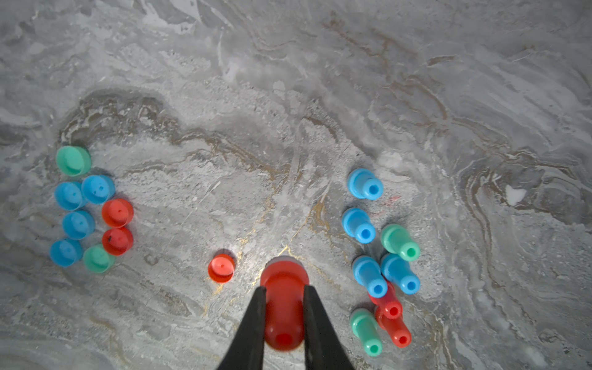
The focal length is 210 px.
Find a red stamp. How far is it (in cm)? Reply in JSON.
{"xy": [284, 316], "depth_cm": 7.9}
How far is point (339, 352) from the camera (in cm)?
6.0
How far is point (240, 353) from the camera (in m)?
0.060
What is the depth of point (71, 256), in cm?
20.8
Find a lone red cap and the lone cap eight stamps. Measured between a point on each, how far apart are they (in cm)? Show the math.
Lone red cap: at (221, 269), depth ≈ 21.4 cm
Lone cap eight stamps: at (370, 275), depth ≈ 18.9 cm
Offset in the image plane ≈ 14.4 cm
Depth offset = 21.4 - 18.9 = 2.5 cm
Distance = √(offset in the image plane² + depth offset²) = √(14.4² + 2.5²) = 14.6 cm
